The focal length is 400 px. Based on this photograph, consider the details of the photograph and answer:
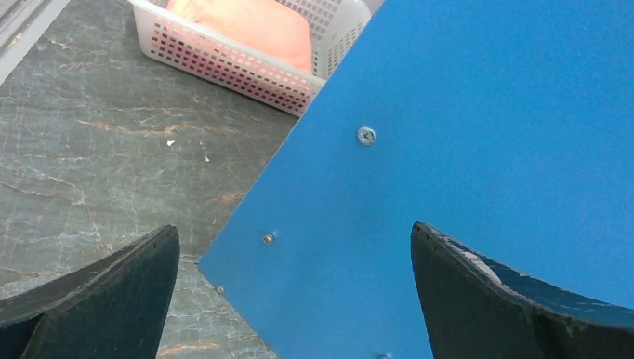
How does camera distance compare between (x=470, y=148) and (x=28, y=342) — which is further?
(x=470, y=148)

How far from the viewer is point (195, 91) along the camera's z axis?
54.0 centimetres

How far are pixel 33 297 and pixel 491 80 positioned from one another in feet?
0.570

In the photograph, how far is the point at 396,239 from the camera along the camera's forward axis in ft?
0.793

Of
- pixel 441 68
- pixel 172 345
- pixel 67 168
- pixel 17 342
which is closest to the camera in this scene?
pixel 17 342

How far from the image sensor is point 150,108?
1.608 feet

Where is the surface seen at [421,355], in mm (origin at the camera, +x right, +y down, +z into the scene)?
(72, 122, 279)

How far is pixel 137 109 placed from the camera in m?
0.480

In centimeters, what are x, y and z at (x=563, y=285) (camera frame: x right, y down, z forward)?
(11.6, 5.0, 19.4)

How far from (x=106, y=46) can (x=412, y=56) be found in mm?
467

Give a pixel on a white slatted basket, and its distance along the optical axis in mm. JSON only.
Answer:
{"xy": [223, 52], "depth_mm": 498}

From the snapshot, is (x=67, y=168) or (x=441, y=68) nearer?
(x=441, y=68)

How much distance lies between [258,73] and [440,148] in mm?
376

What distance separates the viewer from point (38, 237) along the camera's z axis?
355mm

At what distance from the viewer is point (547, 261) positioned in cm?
19.4

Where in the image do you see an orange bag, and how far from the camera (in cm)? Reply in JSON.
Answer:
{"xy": [242, 10], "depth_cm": 58.1}

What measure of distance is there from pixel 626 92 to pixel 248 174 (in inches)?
16.32

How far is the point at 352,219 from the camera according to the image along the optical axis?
25.6 centimetres

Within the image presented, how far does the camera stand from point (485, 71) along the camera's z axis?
171 millimetres
